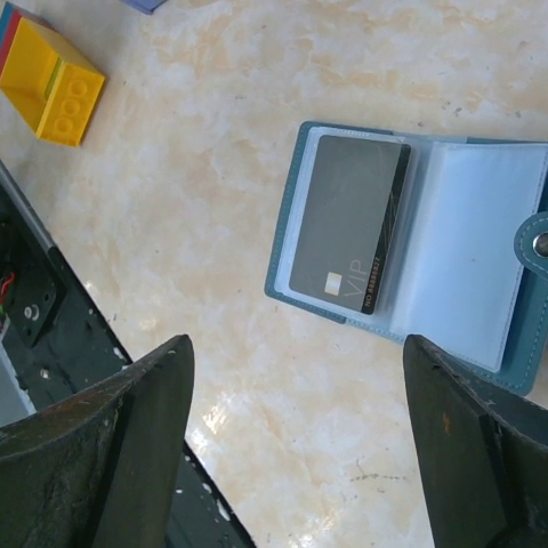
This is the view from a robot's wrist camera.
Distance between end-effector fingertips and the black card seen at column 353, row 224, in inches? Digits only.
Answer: 4.6
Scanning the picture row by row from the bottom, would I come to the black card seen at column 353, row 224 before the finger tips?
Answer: no
